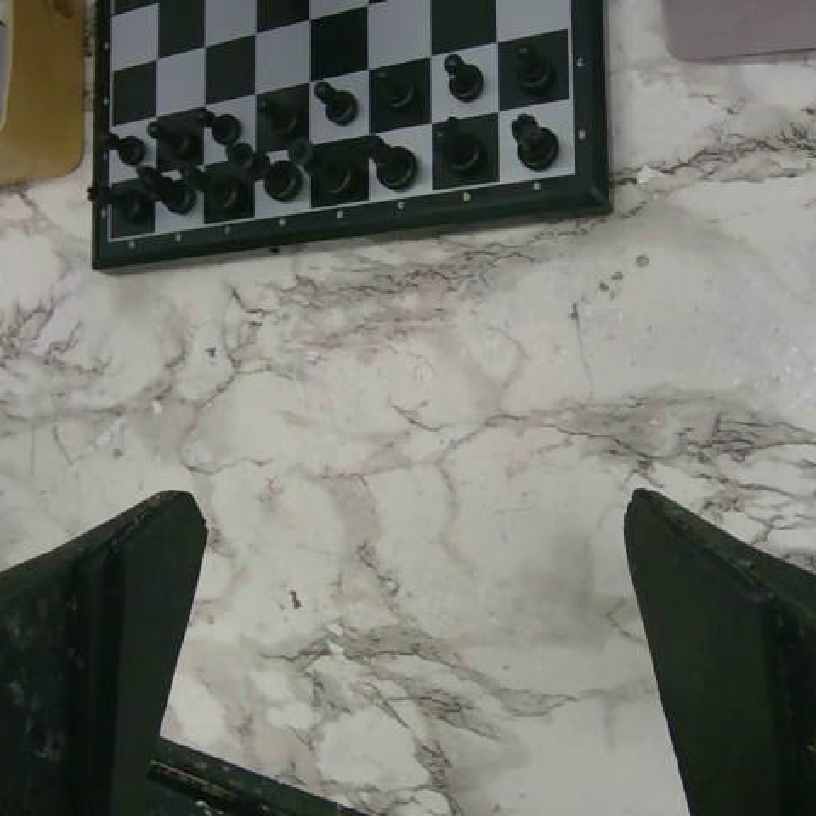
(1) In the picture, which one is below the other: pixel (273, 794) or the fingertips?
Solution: Pixel (273, 794)
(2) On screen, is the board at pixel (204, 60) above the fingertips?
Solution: Yes
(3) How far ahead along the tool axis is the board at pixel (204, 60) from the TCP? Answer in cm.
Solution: About 30.7 cm
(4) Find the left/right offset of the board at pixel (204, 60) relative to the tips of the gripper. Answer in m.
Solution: Left by 0.115 m
